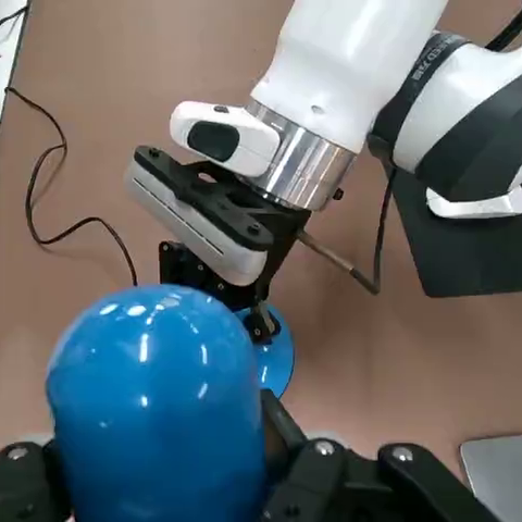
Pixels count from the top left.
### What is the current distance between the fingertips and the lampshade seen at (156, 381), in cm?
6.7 cm

